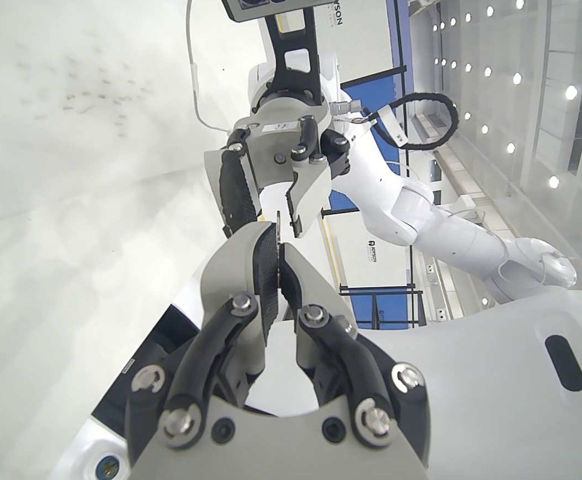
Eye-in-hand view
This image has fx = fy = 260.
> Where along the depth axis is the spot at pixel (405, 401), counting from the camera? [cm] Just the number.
6.8
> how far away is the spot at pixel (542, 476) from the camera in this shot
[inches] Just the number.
9.4
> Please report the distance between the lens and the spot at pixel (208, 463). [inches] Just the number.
2.0
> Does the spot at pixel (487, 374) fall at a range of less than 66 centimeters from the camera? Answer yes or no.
Yes.
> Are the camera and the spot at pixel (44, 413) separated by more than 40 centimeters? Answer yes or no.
No.
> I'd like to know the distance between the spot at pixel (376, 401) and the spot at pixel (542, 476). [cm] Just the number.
36.7
